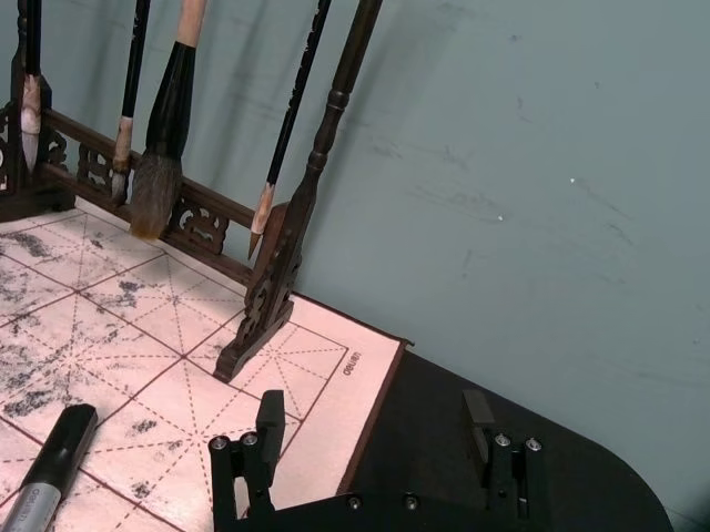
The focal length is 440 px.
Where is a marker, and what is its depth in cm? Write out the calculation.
Location: (50, 477)
Opposite edges: (34, 461), (72, 483)
Size in pixels = sqrt((72 - 34)^2 + (483 - 461)^2) = 44 px
Real size ≈ 2.0 cm
Depth = focal length * real size / size in pixels = 440 * 2.0 / 44 = 20.0 cm
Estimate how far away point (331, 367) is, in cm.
35.7
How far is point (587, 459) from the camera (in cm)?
36.4
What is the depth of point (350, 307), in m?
0.44
